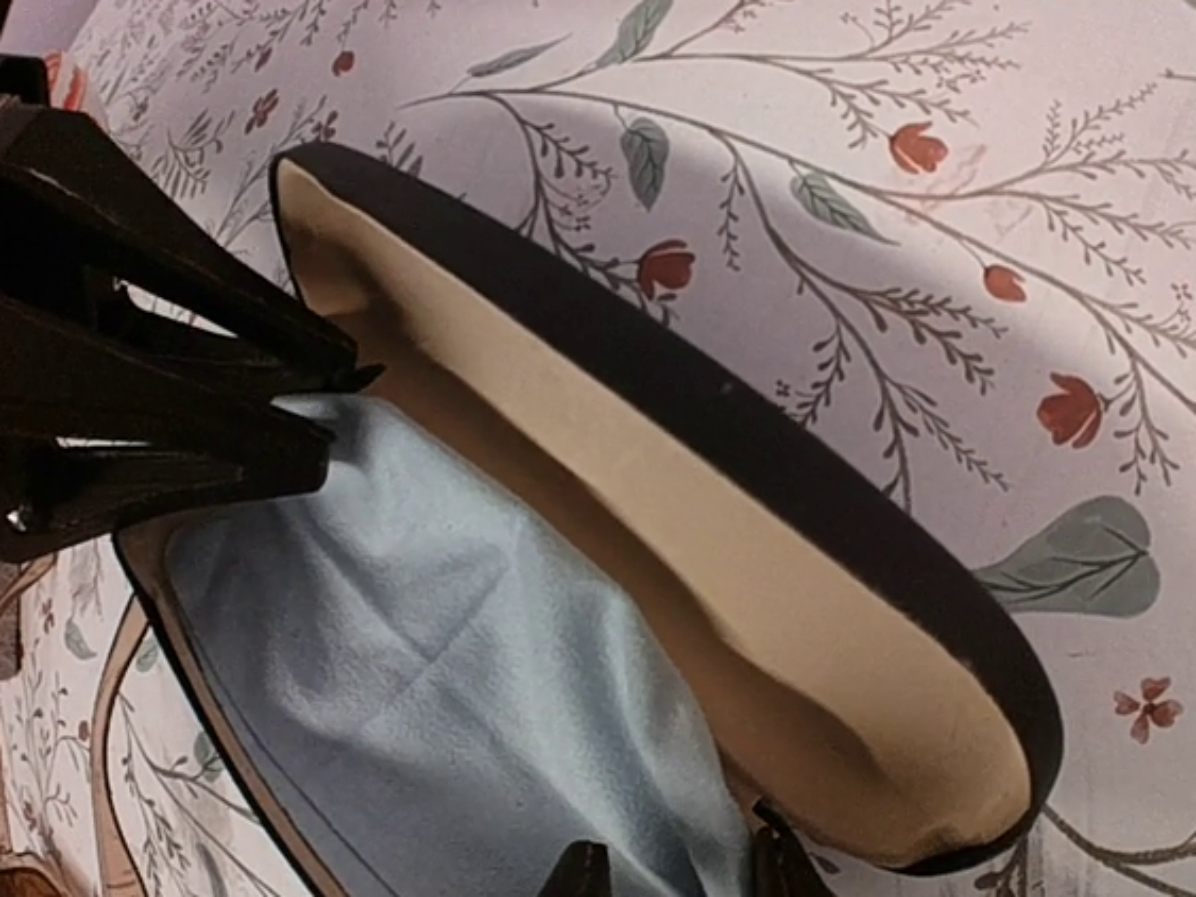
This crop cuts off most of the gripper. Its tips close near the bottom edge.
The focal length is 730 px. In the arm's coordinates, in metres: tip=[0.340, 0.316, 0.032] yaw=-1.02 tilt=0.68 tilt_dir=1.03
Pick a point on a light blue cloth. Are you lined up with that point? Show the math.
Light blue cloth: pixel (451, 698)
Where the gripper would land, going straight down: (680, 867)
Error right in the image: about -0.037 m
Error up in the image: about 0.023 m
Image right, in the arm's axes = (cos(yaw), sin(yaw)) = (cos(-1.02), sin(-1.02)) = (0.523, -0.852)
Image up, in the arm's axes = (-sin(yaw), cos(yaw)) = (0.852, 0.523)
Move = error right * image right + error up * image up = -0.037 * (0.523, -0.852) + 0.023 * (0.852, 0.523) = (0.000, 0.044) m
Target = tip + move = (0.340, 0.316) + (0.000, 0.044) = (0.340, 0.360) m
Length of the move = sqrt(0.000^2 + 0.044^2) = 0.044 m
Lined up (within 0.02 m)? 0.044 >= 0.02, so no
